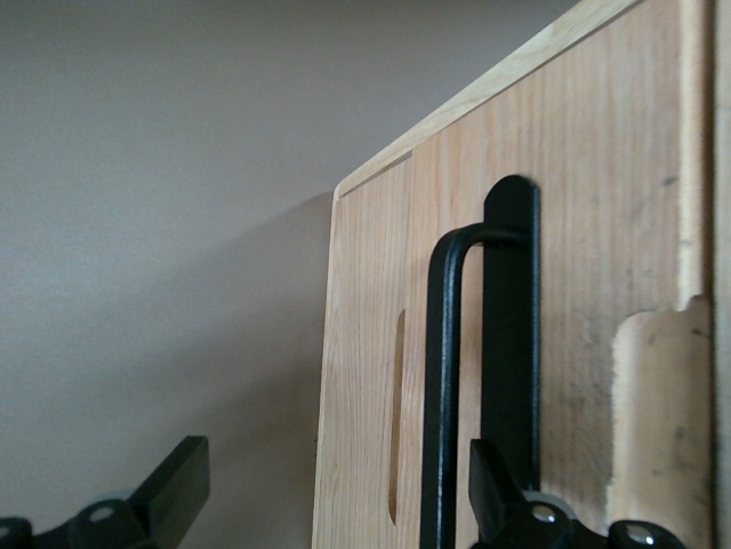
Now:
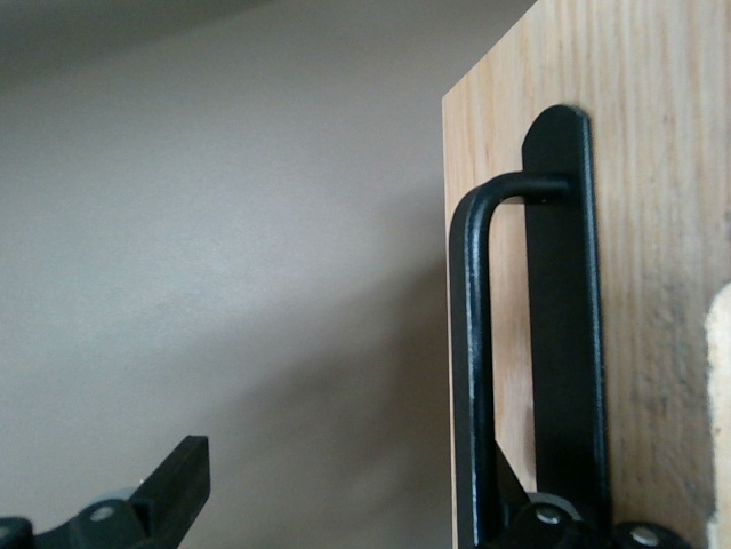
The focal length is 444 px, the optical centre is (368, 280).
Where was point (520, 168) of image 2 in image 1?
moved
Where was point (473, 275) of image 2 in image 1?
moved
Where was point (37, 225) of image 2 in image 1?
out of view
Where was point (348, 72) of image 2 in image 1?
[67, 56]
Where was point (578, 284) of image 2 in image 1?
moved
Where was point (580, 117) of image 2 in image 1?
moved
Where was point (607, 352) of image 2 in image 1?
moved
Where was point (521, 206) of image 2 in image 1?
moved
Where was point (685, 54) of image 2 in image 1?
moved
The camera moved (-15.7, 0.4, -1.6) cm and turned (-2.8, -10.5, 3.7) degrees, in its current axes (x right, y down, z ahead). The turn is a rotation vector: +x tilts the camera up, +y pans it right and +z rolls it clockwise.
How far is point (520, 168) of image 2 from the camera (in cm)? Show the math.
Match in image 1: it moved, so can't triangulate
Depth by eye ≈ 15.4 cm
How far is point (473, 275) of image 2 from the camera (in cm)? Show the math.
Match in image 1: it moved, so can't triangulate
Depth by eye ≈ 11.3 cm
